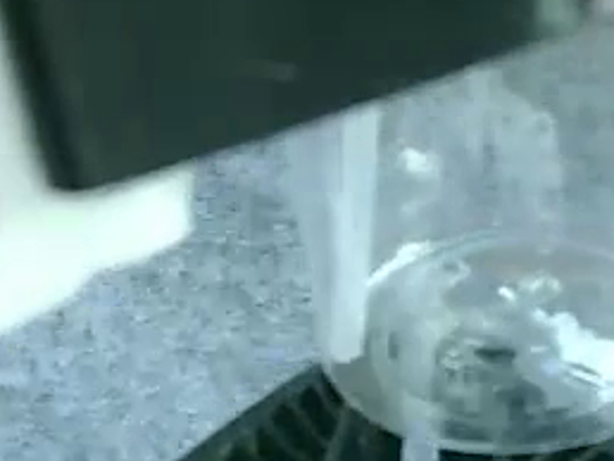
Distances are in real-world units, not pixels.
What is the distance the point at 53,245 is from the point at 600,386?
65 millimetres

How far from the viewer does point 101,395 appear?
0.230 metres

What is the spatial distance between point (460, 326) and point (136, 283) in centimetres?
14.3

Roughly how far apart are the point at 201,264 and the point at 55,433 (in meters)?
0.045

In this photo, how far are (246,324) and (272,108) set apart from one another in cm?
17.7

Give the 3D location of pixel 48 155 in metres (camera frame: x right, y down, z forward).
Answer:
(-0.013, -0.004, 0.059)

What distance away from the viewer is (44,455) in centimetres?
22.4

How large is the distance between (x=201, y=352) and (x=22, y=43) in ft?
0.584

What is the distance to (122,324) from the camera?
0.788 feet

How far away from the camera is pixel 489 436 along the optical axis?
0.361ft

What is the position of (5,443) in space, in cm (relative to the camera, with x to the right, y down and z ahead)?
(-5.8, 4.1, 22.8)

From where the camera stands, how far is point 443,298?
0.113 meters

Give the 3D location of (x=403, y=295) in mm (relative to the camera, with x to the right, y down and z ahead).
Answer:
(10, 7, 114)

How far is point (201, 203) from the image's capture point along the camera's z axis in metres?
0.256

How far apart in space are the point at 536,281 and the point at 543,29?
0.056 meters

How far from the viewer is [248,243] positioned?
0.246 meters

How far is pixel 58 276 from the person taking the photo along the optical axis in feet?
0.216

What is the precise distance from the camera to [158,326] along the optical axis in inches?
9.35
